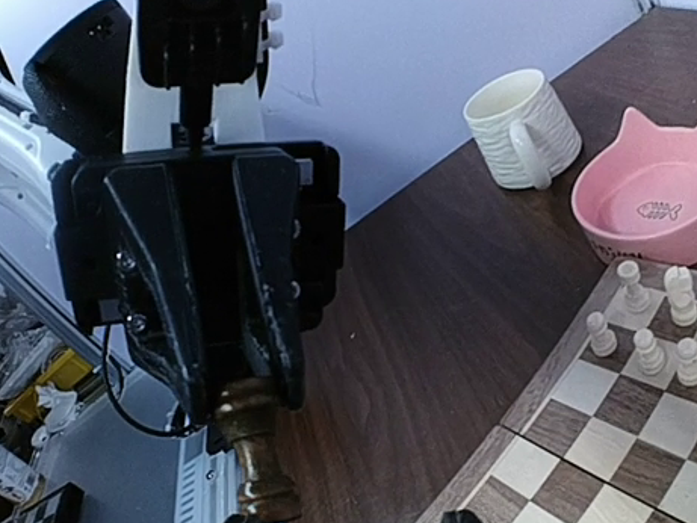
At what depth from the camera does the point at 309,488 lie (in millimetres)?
371

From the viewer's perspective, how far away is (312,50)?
0.610 metres

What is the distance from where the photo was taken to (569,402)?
265mm

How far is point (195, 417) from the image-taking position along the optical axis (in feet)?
0.327

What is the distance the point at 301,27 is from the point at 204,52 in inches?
20.34

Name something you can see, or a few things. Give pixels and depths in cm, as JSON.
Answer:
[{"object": "white mug", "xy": [522, 129], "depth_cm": 41.9}, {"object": "pink cat-eared bowl", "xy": [653, 200], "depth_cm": 34.9}]

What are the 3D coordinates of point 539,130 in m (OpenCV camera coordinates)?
(0.174, -0.119, 0.437)

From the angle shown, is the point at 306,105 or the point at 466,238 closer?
the point at 466,238

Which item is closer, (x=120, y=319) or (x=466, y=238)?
(x=120, y=319)

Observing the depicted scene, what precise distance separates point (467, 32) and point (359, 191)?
0.877 ft

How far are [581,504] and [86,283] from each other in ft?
0.791

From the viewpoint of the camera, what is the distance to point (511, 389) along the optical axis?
0.330 metres

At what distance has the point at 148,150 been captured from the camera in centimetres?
16.9

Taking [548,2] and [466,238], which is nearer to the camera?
[466,238]

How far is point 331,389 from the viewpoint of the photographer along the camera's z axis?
1.467ft

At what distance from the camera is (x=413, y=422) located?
36.2cm

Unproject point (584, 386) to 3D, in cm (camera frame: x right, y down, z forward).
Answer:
(13.5, 7.1, 26.7)

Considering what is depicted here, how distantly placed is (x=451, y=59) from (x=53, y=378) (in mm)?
842
